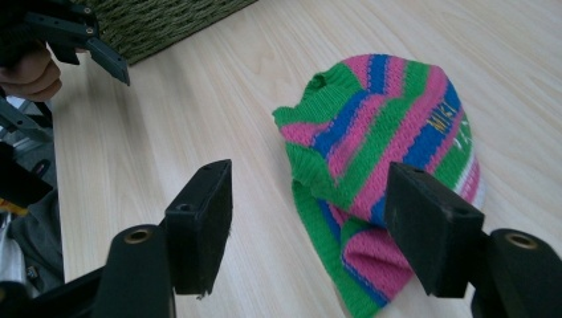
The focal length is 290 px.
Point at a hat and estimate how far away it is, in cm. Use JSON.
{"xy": [385, 139], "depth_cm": 18.9}
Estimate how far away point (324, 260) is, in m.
0.206
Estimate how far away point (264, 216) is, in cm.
23.1
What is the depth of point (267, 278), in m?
0.211
